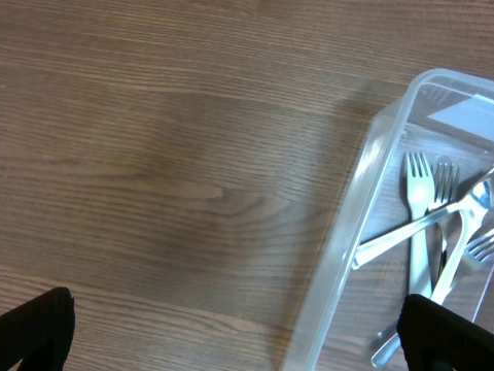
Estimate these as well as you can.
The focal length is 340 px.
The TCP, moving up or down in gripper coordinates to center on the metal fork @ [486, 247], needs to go 0.124 m down.
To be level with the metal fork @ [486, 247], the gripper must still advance 0.194 m.
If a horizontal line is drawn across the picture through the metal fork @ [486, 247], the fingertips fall below it.
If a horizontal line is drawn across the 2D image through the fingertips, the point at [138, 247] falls above it.
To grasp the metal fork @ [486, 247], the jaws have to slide right.
